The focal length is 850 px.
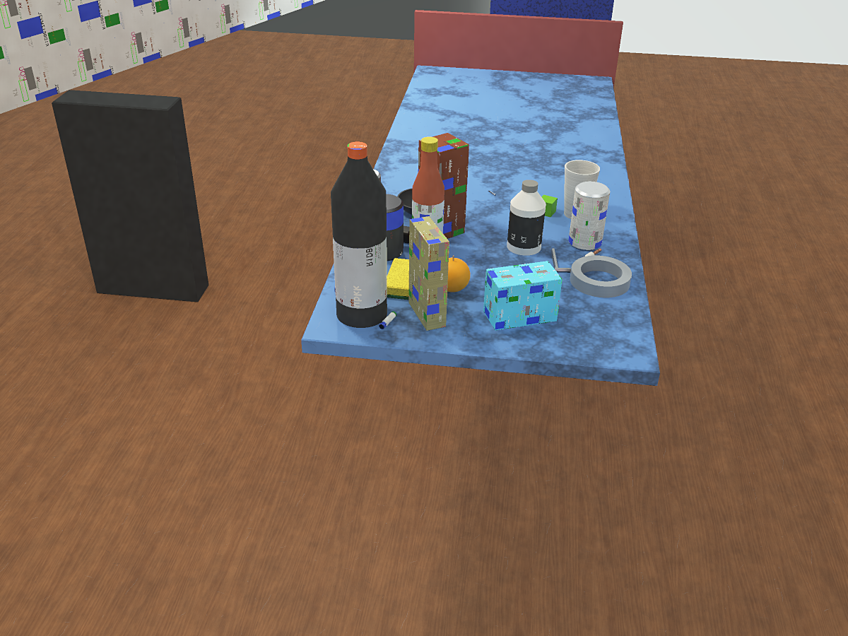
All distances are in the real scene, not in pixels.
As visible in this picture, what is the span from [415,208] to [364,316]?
0.269 metres

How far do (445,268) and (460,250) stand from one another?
0.291 metres

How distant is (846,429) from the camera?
257.3cm

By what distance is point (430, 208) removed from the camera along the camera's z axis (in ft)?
5.150

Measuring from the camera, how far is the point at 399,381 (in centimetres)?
272.4

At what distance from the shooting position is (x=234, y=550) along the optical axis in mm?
2151

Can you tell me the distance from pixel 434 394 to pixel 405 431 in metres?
0.193

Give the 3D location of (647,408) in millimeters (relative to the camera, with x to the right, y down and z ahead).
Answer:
(695, 282, 2635)

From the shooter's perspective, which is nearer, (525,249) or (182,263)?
(525,249)

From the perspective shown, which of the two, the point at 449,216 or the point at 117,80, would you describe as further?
the point at 117,80

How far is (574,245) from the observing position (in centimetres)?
167.0

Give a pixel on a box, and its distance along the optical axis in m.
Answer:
(428, 272), 1.369 m

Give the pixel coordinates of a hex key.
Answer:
(556, 263)

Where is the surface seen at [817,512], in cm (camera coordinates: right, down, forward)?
(106.3, 52.6, 229.2)

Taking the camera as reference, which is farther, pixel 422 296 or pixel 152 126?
pixel 152 126

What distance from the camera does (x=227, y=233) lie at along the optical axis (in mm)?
3502

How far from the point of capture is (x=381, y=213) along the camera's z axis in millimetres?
1338

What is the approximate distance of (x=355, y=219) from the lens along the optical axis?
1321mm

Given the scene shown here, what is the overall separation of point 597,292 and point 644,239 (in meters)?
2.110
